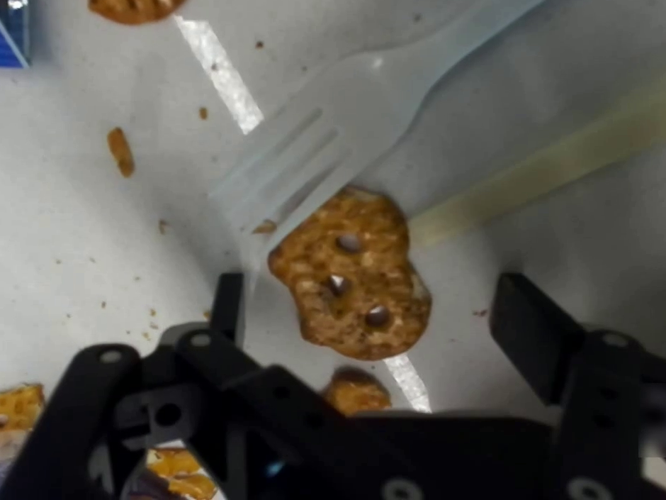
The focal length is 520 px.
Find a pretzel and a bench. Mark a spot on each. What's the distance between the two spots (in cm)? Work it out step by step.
Pretzel: pixel (360, 271), depth ≈ 15.6 cm
Bench: pixel (18, 203), depth ≈ 15.6 cm
Offset in the image plane ≈ 10.5 cm
Depth offset = 15.6 - 15.6 = 0.0 cm
Distance = √(offset in the image plane² + depth offset²) = √(10.5² + 0.0²) = 10.5 cm
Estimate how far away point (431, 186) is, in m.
0.148
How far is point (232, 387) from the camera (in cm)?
9.4
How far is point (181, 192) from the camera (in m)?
0.152
